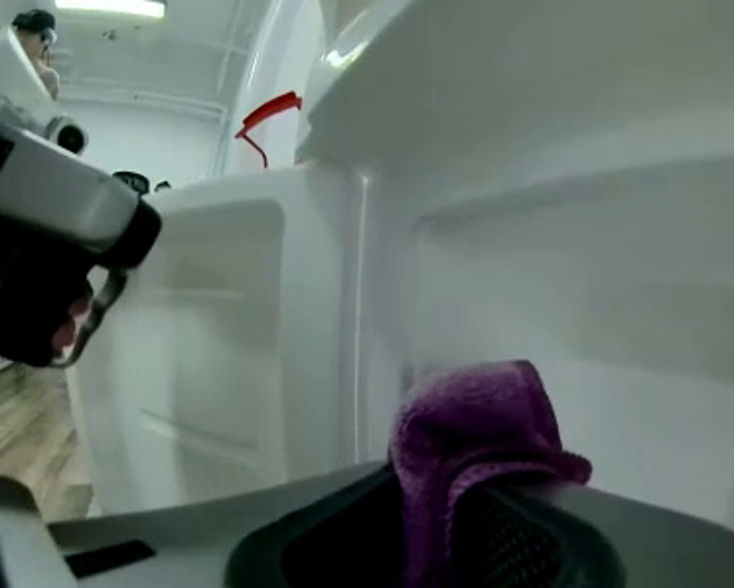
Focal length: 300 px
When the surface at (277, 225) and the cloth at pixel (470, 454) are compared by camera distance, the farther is the surface at (277, 225).
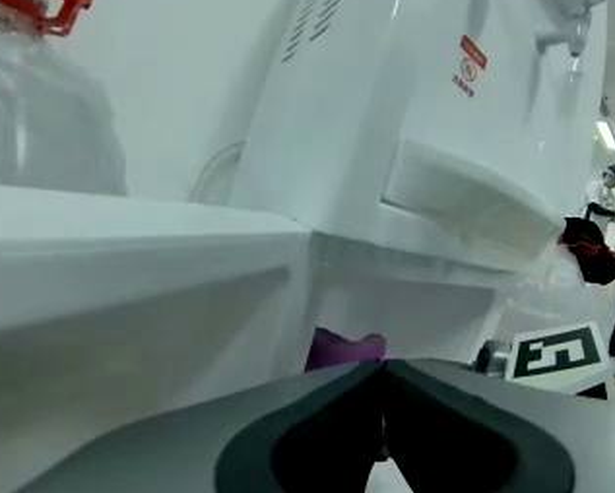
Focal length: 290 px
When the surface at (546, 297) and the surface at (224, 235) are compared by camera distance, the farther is the surface at (546, 297).
